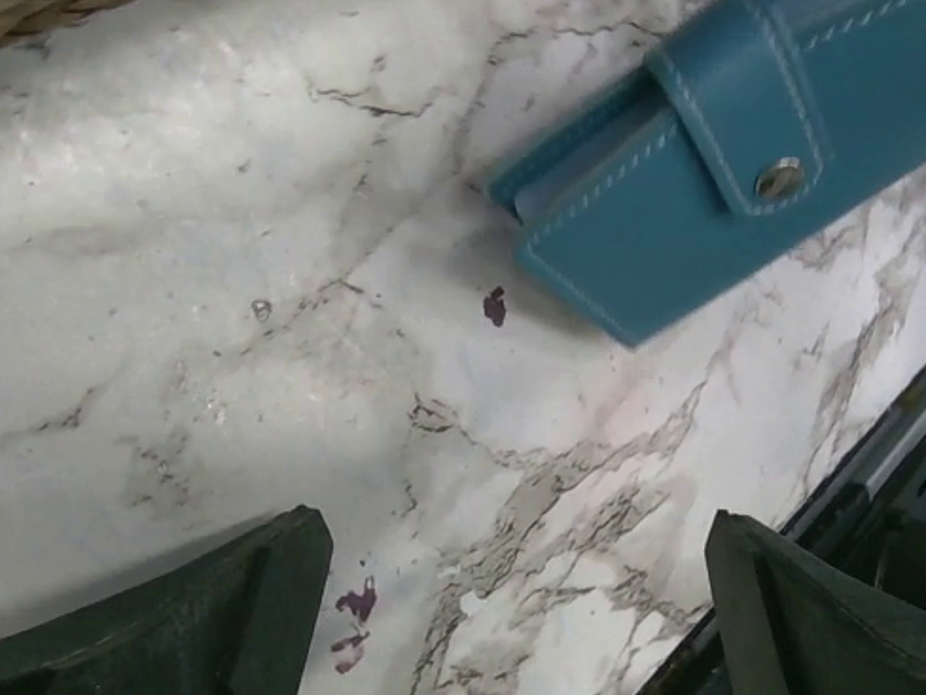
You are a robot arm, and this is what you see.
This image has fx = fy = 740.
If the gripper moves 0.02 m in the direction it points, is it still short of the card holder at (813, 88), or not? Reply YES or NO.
YES.
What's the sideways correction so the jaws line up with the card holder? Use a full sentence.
For the fingers to line up with the card holder, the hand should shift 0.055 m right.
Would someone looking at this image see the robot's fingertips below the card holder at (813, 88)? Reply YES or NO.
YES.
